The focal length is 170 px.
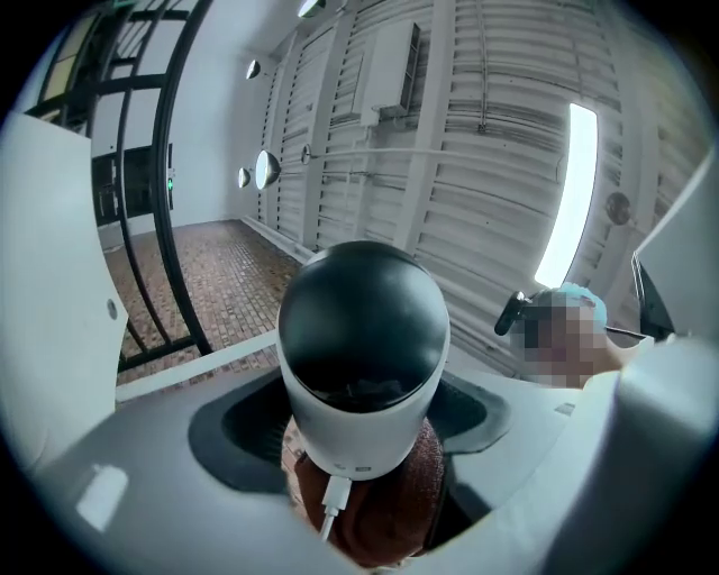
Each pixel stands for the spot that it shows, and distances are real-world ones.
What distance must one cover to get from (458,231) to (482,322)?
3.025ft

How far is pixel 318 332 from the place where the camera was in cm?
8.1

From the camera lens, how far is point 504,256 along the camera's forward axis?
4.304 feet

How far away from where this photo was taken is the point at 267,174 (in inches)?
67.81

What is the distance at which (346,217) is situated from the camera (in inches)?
99.06

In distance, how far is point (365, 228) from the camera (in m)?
2.297

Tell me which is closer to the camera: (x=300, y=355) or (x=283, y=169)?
(x=300, y=355)

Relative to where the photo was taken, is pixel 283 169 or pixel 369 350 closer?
pixel 369 350

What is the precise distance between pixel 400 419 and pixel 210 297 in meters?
2.112

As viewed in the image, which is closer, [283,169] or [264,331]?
[264,331]

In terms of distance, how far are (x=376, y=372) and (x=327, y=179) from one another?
3138 millimetres

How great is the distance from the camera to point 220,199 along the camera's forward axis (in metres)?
3.912

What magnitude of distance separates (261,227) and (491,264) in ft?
14.821

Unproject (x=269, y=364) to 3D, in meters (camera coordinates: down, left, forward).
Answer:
(0.560, 0.620, 1.036)

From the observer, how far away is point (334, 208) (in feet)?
8.726

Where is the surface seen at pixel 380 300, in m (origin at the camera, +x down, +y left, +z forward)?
(0.008, -0.011, 0.082)

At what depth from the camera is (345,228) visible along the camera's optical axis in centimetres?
258.9

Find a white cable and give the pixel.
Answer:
(330, 509)
